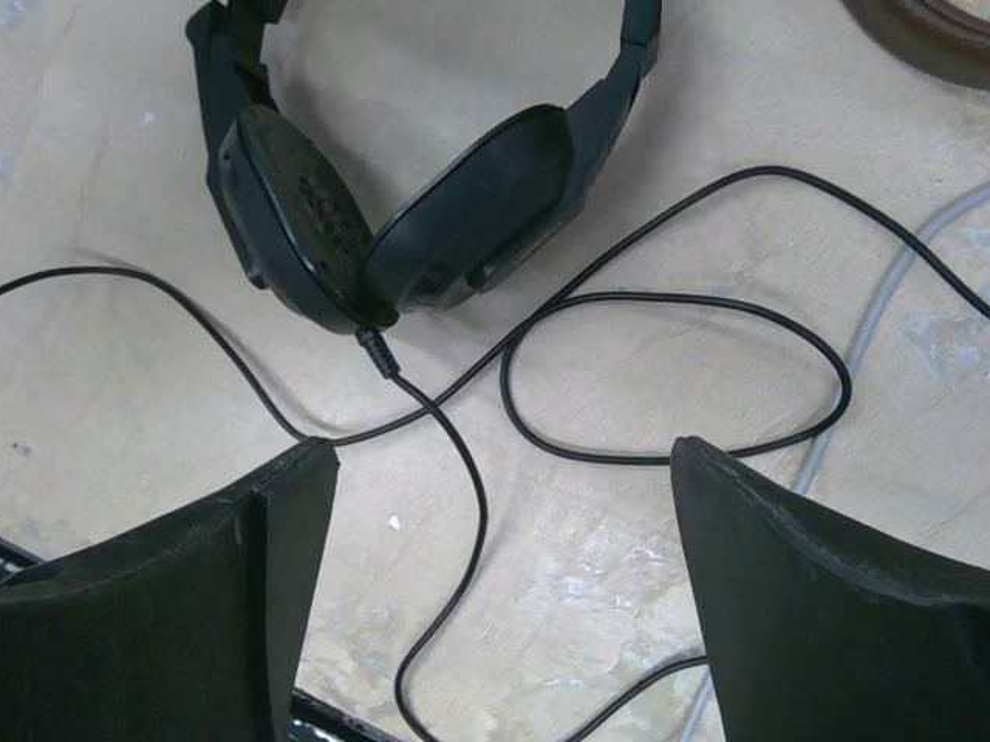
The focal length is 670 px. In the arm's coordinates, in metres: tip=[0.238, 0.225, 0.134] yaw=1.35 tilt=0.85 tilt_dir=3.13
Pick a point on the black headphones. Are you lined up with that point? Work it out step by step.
Black headphones: at (353, 277)
Going straight down, the gripper lands at: (579, 398)
Error right in the image ~ -0.068 m
Error up in the image ~ 0.045 m
Image right, in the arm's axes = (cos(yaw), sin(yaw)) = (cos(1.35), sin(1.35)) = (0.219, 0.976)
Image up, in the arm's axes = (-sin(yaw), cos(yaw)) = (-0.976, 0.219)
Move = error right * image right + error up * image up = -0.068 * (0.219, 0.976) + 0.045 * (-0.976, 0.219) = (-0.059, -0.057) m
New position = tip + move = (0.238, 0.225) + (-0.059, -0.057) = (0.179, 0.168) m
Distance to move = sqrt((-0.059)**2 + (-0.057)**2) = 0.082 m
Lined up (within 0.02 m)? 0.082 >= 0.02, so no
